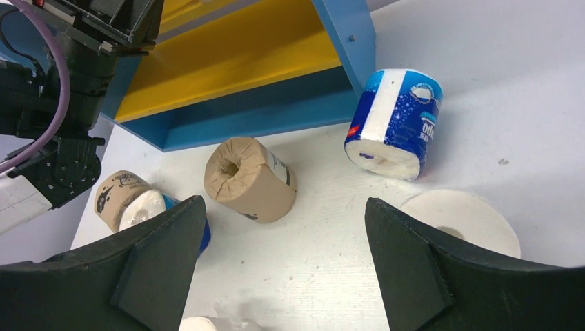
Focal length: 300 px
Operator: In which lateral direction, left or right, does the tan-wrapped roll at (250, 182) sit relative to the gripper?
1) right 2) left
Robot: 2)
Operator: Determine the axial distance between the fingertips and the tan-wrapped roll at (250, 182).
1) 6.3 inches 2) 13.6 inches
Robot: 1)
